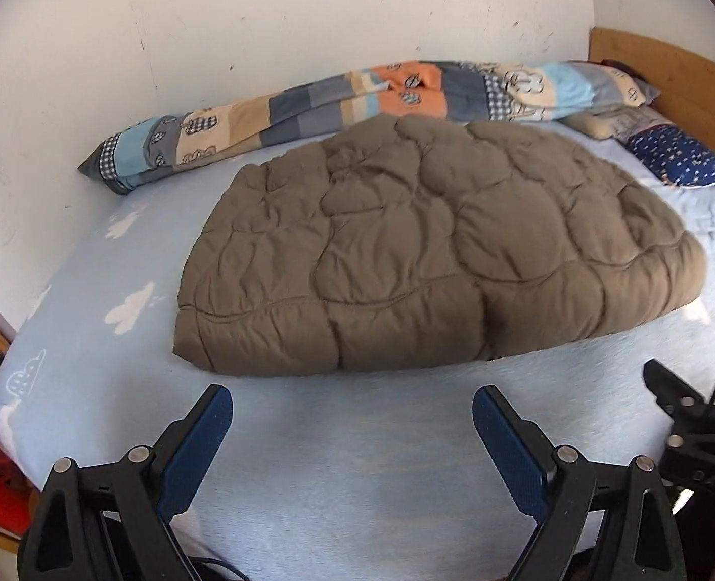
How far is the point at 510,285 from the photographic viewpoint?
7.17 inches

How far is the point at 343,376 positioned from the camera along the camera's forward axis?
9.40 inches

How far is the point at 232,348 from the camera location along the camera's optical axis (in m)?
0.200

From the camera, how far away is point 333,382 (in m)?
0.236

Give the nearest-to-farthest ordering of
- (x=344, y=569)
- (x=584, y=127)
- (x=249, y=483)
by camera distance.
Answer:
1. (x=344, y=569)
2. (x=249, y=483)
3. (x=584, y=127)

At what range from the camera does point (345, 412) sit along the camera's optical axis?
0.711 feet

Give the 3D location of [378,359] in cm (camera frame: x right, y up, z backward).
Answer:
(1.4, -4.5, -19.9)

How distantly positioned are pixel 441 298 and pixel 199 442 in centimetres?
15.2

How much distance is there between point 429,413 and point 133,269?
0.498 meters

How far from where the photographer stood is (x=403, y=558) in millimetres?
136

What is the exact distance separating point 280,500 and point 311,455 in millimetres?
41

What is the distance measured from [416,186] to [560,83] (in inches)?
28.56

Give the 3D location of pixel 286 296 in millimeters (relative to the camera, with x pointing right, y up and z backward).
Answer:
(-46, -4, -201)

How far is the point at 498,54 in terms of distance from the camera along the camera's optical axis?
88.9 centimetres

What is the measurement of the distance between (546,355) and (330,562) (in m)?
0.222

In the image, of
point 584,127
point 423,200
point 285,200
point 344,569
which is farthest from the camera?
point 584,127

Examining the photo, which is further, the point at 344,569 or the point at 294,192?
the point at 294,192

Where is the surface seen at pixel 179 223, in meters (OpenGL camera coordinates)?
(-0.335, 0.130, -0.510)

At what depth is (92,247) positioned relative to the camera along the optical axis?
0.555m

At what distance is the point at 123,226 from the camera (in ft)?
1.918

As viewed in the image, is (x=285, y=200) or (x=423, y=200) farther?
(x=285, y=200)

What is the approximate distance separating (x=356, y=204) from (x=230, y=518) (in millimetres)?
267

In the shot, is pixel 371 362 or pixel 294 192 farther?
pixel 294 192
